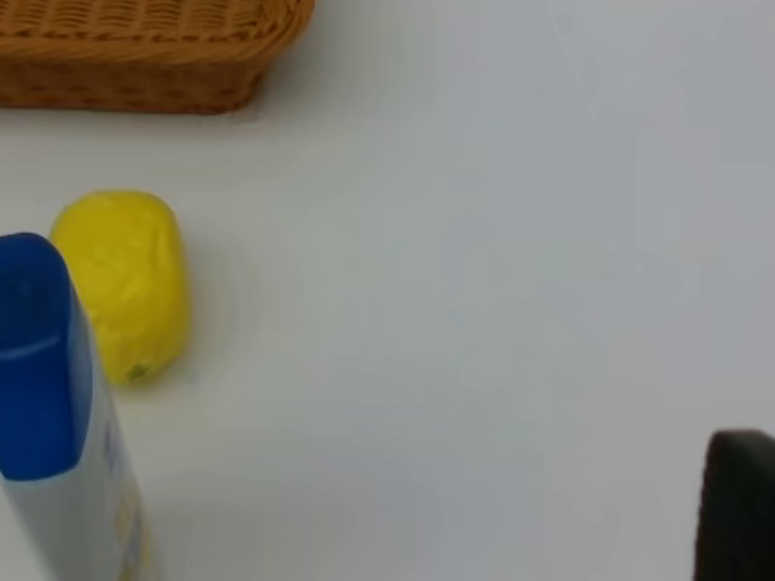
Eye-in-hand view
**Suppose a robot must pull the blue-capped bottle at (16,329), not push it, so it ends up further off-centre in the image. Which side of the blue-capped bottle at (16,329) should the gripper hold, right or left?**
left

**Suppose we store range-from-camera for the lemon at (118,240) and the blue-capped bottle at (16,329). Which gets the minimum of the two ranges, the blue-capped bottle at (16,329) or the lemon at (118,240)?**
the blue-capped bottle

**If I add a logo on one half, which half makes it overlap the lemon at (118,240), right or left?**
left

